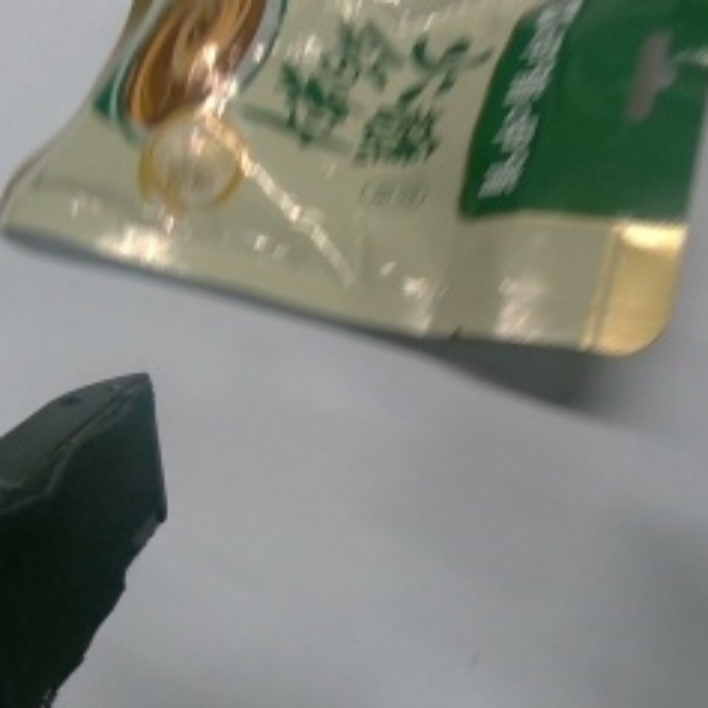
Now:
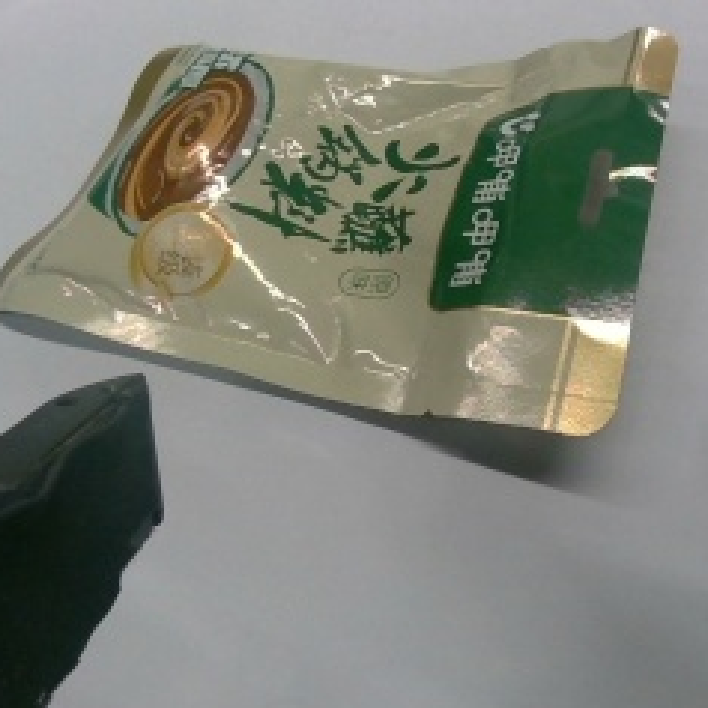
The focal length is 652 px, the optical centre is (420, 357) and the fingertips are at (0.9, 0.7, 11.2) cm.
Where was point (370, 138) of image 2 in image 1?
[396, 31]
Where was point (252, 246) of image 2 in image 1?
[268, 154]
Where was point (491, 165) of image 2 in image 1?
[527, 60]
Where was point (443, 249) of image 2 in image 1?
[473, 154]
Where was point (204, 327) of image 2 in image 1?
[218, 242]
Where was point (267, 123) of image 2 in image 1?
[282, 16]
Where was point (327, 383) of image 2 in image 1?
[347, 305]
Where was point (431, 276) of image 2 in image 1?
[461, 185]
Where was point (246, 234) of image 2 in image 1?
[261, 141]
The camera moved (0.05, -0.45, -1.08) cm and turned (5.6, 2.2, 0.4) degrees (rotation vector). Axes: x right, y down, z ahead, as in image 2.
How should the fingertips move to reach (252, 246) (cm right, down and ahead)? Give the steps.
Same point in image 1: (268, 154)
Lens distortion: small
Without the rotation = (268, 154) rotated by (-5.6, -2.2, -0.4) degrees = (244, 222)
Disparity in y = 222 - 246 = -24 px
Pixels from centre = 222 - 357 = -135 px
Depth = (focal length · move down - pixels from centre · move ahead) / disparity = (652 · (-0.45) - (-135) · (-1.08)) / (-24) = (-293.4 - 145.8) / (-24) = -439.2 / (-24) = 18.3 cm
Right of the camera = (x - centre x) · depth / focal length = (252 - 420) · 18.3 / 652 = -4.7 cm
Down from the camera = (y - centre y) · depth / focal length = (246 - 357) · 18.3 / 652 = -3.1 cm
Offset = (right, down, depth) - fingertips = (-4.7, -3.1, 18.3) - (0.9, 0.7, 11.2) = (-5.6, -3.8, 7.1) cm
Between the fingers? no
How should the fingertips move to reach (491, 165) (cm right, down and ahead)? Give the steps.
Same point in image 1: (527, 60)
Lens distortion: small
Without the rotation = (527, 60) rotated by (-5.6, -2.2, -0.4) degrees = (496, 135)
Disparity in y = 135 - 165 = -30 px
Pixels from centre = 135 - 357 = -222 px
Depth = (focal length · move down - pixels from centre · move ahead) / disparity = (652 · (-0.45) - (-222) · (-1.08)) / (-30) = (-293.4 - 239.76) / (-30) = -533.16 / (-30) = 17.8 cm
Right of the camera = (x - centre x) · depth / focal length = (491 - 420) · 17.8 / 652 = 1.9 cm
Down from the camera = (y - centre y) · depth / focal length = (165 - 357) · 17.8 / 652 = -5.2 cm
Offset = (right, down, depth) - fingertips = (1.9, -5.2, 17.8) - (0.9, 0.7, 11.2) = (1.0, -5.9, 6.6) cm
Between the fingers? no
